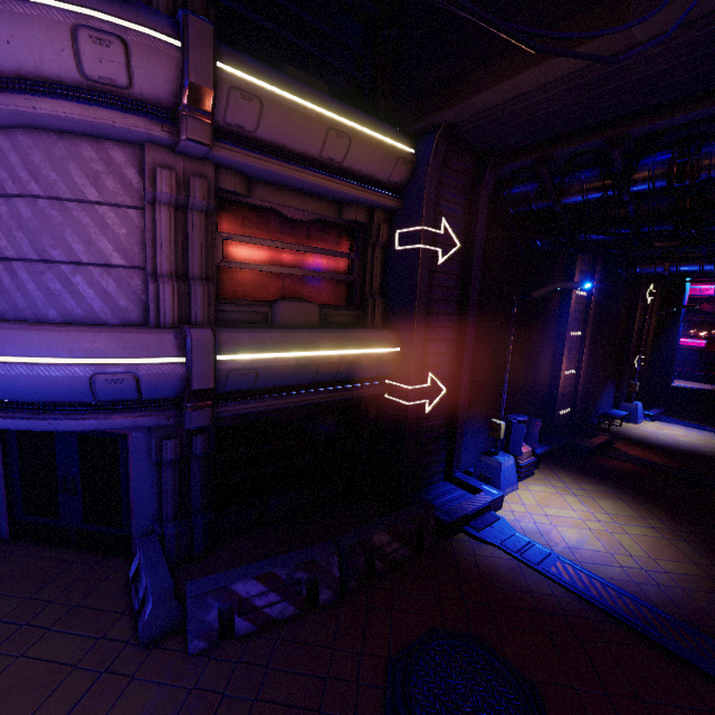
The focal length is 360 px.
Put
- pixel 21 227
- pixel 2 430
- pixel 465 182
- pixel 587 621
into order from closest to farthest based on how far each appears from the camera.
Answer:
pixel 21 227
pixel 587 621
pixel 2 430
pixel 465 182

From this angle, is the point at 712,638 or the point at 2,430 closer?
the point at 712,638

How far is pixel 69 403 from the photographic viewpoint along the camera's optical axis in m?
5.78

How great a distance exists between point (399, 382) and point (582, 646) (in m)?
5.87

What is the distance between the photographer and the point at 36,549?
23.9 feet

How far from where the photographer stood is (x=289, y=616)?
19.7ft

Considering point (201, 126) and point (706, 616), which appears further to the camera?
point (706, 616)

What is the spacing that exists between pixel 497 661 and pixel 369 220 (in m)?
8.96

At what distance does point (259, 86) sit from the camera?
19.8 ft

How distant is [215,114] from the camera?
19.4 feet

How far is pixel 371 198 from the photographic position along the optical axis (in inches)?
324

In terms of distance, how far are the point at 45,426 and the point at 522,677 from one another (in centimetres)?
819

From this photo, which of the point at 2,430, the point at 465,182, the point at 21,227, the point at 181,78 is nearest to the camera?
the point at 181,78

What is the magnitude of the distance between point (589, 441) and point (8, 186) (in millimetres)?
18040

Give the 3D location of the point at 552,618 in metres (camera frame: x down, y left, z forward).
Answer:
(4.61, -3.45, 6.32)

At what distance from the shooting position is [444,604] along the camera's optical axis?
6.48 m

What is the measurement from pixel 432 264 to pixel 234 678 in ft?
28.8

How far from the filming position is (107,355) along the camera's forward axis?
543 cm

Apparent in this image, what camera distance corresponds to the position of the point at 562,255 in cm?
1377

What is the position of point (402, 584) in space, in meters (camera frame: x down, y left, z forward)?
(4.38, -0.87, 6.89)

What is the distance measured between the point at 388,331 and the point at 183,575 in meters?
6.70

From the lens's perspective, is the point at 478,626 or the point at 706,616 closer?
the point at 478,626

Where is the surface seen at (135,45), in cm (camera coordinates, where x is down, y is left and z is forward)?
(-434, 308, 497)
